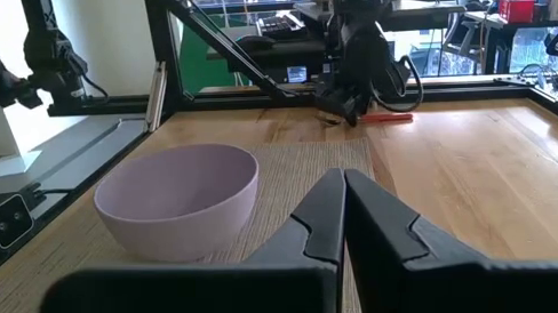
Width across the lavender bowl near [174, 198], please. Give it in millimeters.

Around 129 mm, I'd say.

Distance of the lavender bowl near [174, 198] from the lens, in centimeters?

That's 41.7 cm.

